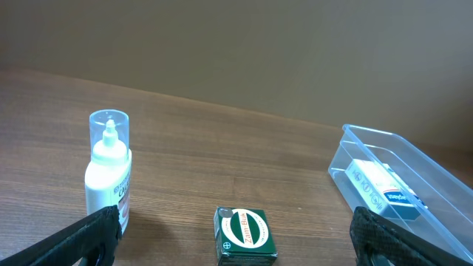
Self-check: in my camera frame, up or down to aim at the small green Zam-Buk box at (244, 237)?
down
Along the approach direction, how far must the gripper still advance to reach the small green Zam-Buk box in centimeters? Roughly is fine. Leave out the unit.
11
